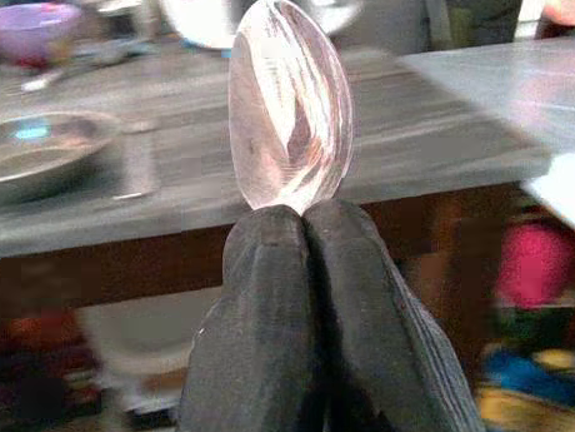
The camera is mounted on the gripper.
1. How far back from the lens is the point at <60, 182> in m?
0.360 m
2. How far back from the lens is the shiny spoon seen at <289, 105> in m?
0.121 m
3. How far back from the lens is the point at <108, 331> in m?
0.835 m
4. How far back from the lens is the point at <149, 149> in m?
0.427 m
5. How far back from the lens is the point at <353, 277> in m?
0.070 m
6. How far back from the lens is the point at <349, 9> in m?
0.689 m
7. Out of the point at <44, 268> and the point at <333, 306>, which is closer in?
the point at <333, 306>
